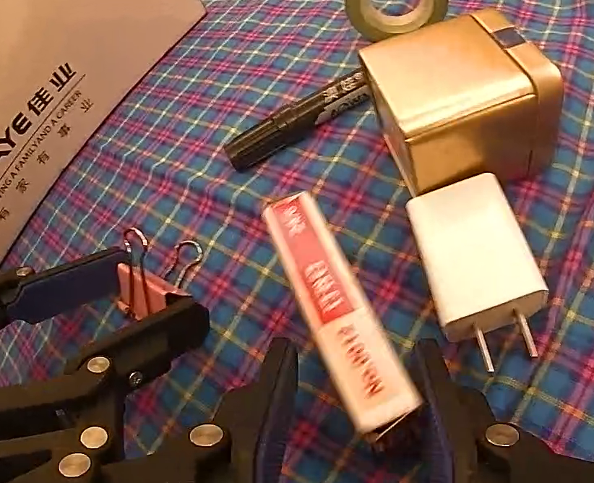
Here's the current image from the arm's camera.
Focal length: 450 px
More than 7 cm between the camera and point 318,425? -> Yes.
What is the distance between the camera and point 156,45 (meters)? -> 0.265 m.
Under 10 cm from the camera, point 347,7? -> No.
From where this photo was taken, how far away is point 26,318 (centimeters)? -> 14.8 cm.
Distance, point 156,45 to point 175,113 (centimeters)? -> 7.1 cm.
